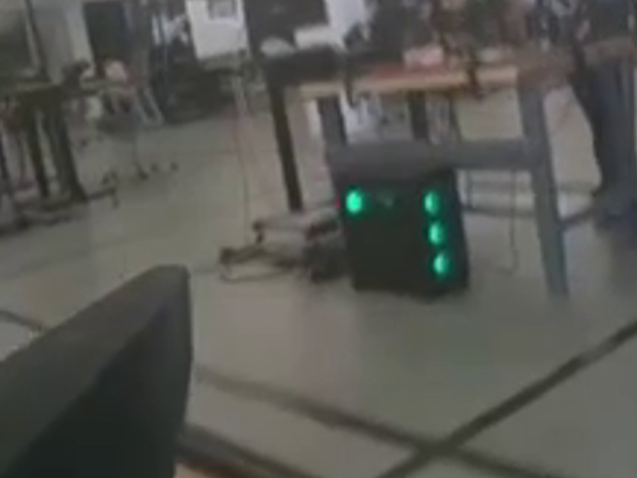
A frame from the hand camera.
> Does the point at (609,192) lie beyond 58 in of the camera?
yes
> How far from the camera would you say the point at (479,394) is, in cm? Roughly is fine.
283 cm
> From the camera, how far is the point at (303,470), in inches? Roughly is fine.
23 in
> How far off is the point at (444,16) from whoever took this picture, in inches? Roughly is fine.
149 in
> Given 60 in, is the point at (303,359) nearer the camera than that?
no
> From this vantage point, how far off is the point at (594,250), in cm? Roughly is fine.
372 cm
